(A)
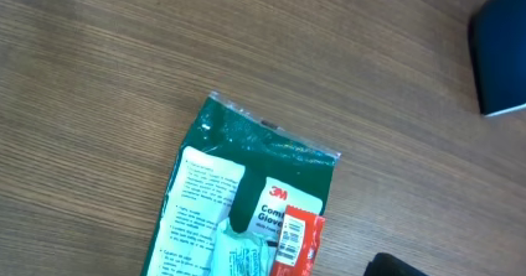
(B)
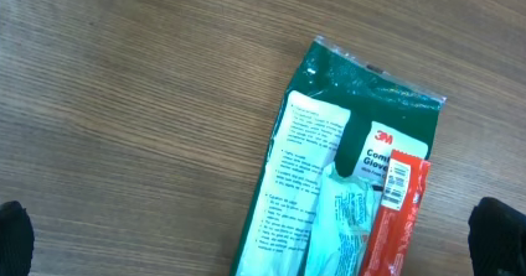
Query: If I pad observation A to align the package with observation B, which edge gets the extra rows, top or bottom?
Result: bottom
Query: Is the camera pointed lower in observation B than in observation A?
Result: yes
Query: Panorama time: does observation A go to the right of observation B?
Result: yes
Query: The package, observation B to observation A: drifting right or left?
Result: left
